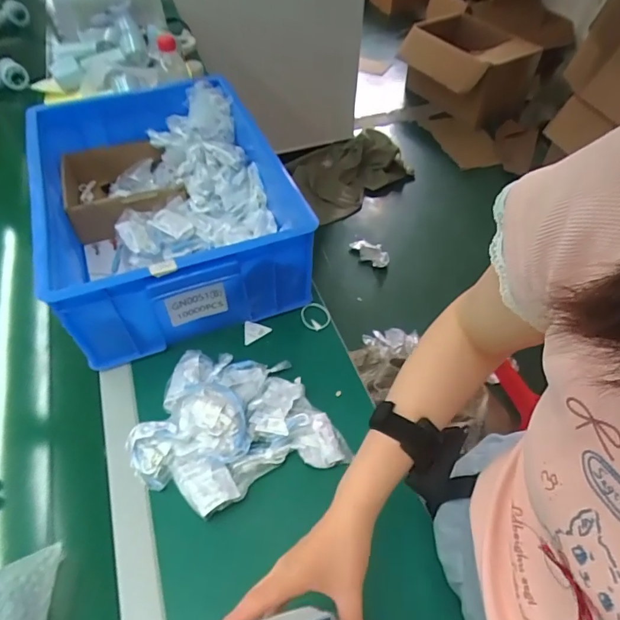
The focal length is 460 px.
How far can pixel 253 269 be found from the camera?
2.033 ft

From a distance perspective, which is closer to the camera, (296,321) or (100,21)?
(296,321)

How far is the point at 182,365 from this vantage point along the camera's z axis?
62.3cm

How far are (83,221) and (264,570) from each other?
1.901ft

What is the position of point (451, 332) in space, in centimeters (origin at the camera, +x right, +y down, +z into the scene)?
(12.2, 1.9, 39.6)

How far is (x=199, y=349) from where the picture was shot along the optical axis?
0.654 meters

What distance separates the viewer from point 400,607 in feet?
1.448

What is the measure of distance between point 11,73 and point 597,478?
1.351 m

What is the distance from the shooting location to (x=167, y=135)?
2.677 feet

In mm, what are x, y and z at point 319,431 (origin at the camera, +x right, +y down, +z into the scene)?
(12, 152, 575)

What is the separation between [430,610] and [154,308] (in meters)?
0.448

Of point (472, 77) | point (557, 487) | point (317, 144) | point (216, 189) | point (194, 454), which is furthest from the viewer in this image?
point (472, 77)

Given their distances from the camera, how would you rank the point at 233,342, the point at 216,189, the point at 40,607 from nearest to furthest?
the point at 40,607 → the point at 233,342 → the point at 216,189

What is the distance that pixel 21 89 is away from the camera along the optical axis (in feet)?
3.573

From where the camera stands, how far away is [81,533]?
3.699ft

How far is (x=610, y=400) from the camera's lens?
0.641 ft

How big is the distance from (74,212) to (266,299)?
1.120 ft

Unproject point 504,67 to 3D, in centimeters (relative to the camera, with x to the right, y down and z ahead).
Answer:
(99.4, -124.2, 235.8)

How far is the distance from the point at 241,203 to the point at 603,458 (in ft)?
2.113

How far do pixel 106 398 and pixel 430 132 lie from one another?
97.73 inches

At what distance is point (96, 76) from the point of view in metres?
0.937

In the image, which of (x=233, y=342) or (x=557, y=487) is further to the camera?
(x=233, y=342)

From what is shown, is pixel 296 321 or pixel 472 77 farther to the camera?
pixel 472 77
